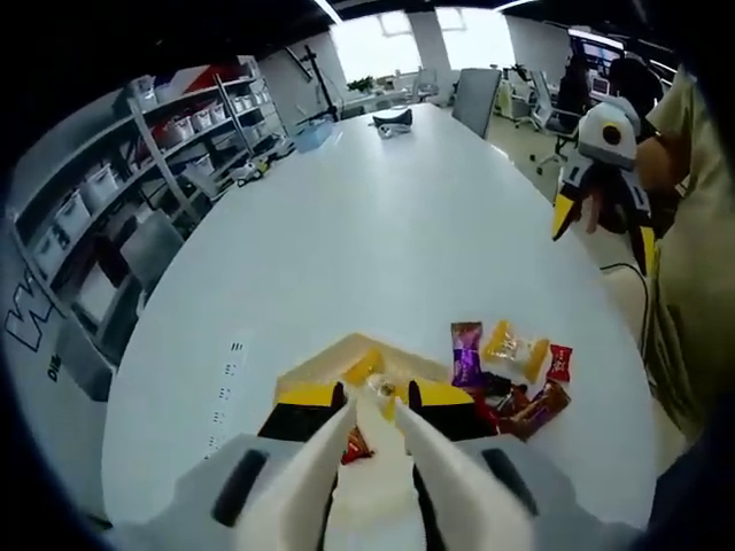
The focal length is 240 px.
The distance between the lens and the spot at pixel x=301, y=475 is 0.044 metres.
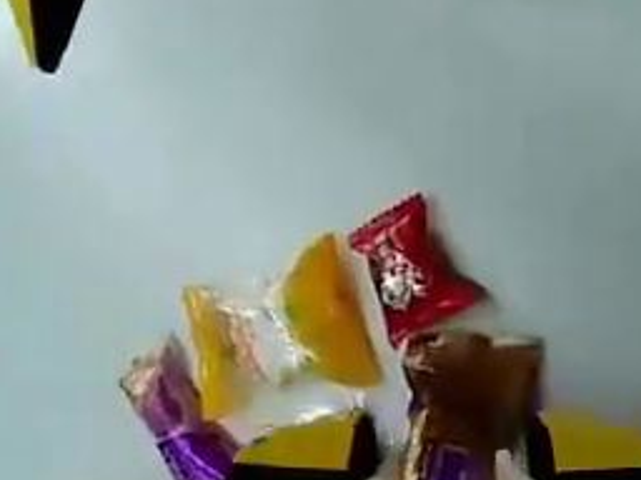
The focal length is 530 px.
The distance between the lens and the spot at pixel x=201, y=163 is 0.232 metres.
